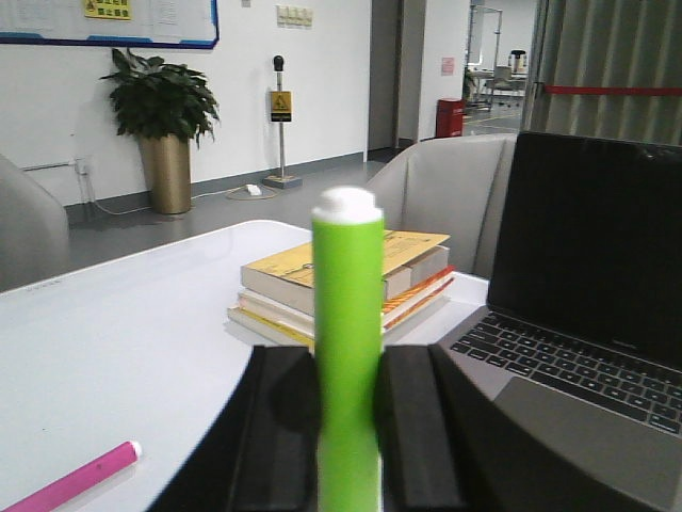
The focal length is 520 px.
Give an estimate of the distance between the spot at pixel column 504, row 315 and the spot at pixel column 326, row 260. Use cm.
~54.2 cm
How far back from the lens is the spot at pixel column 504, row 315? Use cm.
~60.0 cm
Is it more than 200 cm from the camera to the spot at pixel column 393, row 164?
no
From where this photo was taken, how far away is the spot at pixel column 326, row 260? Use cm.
~10.0 cm
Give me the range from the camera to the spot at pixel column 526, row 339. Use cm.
~55.0 cm
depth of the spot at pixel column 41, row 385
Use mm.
~473 mm
